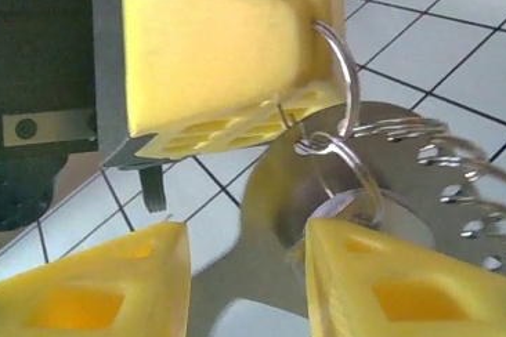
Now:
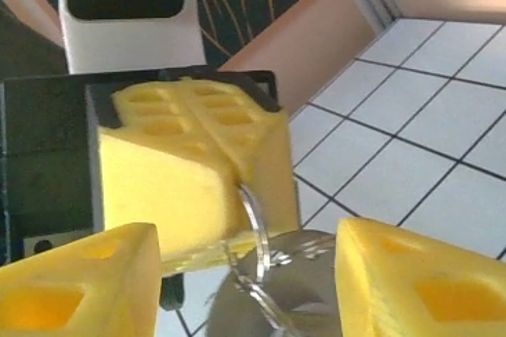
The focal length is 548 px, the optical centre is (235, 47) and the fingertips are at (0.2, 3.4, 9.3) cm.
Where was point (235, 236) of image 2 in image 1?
[305, 86]
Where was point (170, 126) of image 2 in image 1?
out of view
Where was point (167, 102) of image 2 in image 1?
out of view
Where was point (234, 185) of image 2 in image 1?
[309, 21]
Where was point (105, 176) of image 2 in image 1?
[130, 16]
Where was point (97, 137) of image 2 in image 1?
out of view
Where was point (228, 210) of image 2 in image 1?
[301, 51]
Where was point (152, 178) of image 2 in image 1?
[197, 15]
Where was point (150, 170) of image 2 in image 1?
[193, 5]
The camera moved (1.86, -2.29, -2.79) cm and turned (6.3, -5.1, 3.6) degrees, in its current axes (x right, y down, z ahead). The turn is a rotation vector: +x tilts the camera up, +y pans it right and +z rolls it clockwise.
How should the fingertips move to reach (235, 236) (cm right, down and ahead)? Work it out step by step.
In image 1: (305, 86)
Lens distortion: small
Corrected for the turn = (305, 86) rotated by (-6.3, 5.1, -3.6) degrees = (361, 142)
Parallax in x = 361 - 235 = 126 px
Pixels from centre = 361 - 235 = 126 px
Depth = (focal length * move right - pixels from centre * move ahead) / parallax = (548 * 1.86 - 126 * (-2.79)) / 126 = (1019.28 - (-351.54)) / 126 = 1370.82 / 126 = 10.9 cm
Right of the camera = (x - centre x) * depth / focal length = (235 - 235) * 10.9 / 548 = 0.0 cm
Down from the camera = (y - centre y) * depth / focal length = (236 - 47) * 10.9 / 548 = 3.8 cm
From the fingertips = (right, down, depth) - fingertips = (0.0, 3.8, 10.9) - (0.2, 3.4, 9.3) = (-0.2, 0.4, 1.6) cm
Would closing now pinch that exact spot? maybe
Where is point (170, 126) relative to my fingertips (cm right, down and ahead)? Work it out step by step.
In image 1: out of view, so can't triangulate
Depth by eye ~ 13.8 cm
Right of the camera = (x - centre x) * depth / focal length = (170 - 235) * 13.8 / 548 = -1.6 cm
Down from the camera = (y - centre y) * depth / focal length = (126 - 47) * 13.8 / 548 = 2.0 cm
From the fingertips = (right, down, depth) - fingertips = (-1.6, 2.0, 13.8) - (0.2, 3.4, 9.3) = (-1.8, -1.4, 4.5) cm
Would closing now pinch that exact spot? no
